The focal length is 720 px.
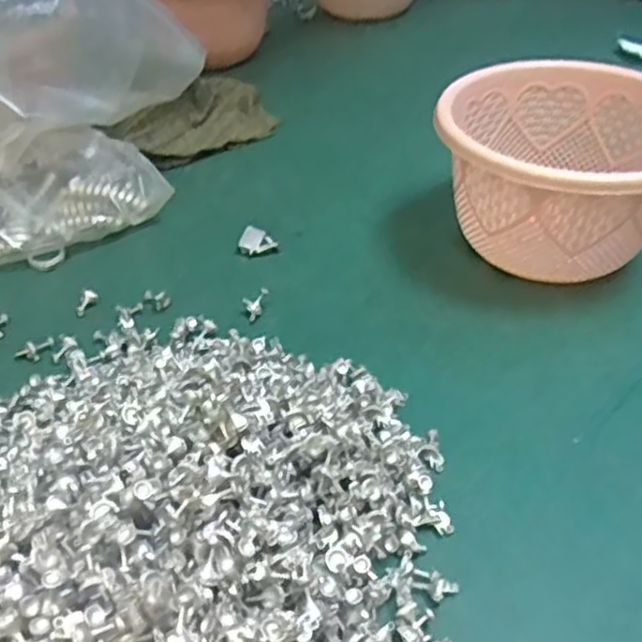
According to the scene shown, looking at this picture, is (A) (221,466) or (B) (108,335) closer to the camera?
(A) (221,466)

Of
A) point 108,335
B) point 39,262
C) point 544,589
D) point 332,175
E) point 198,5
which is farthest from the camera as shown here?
point 198,5

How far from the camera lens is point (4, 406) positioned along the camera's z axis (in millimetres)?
351

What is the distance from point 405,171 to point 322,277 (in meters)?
0.12

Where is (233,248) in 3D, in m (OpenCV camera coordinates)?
(-0.055, -0.045, 0.451)

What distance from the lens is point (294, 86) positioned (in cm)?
63.1

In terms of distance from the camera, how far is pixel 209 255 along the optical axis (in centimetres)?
44.7

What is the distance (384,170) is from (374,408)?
231 mm

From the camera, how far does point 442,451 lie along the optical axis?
1.099 ft

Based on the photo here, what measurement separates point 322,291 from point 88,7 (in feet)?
0.71

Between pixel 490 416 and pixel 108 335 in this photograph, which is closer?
pixel 490 416

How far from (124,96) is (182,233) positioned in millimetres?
102

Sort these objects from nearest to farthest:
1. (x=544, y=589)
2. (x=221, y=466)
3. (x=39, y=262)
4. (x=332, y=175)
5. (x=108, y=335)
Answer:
(x=221, y=466) < (x=544, y=589) < (x=108, y=335) < (x=39, y=262) < (x=332, y=175)

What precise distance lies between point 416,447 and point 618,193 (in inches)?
6.29

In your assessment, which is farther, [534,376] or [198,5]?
[198,5]

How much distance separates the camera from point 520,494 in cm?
31.7

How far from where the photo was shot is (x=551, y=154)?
0.48m

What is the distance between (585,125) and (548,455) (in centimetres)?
23.4

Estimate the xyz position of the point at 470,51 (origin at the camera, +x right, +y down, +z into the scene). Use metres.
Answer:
(0.137, -0.246, 0.668)

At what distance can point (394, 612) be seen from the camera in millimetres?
275

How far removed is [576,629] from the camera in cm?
27.5

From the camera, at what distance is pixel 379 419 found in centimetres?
33.0

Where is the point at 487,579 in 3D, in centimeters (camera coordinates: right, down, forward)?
(6.6, 10.2, 28.5)
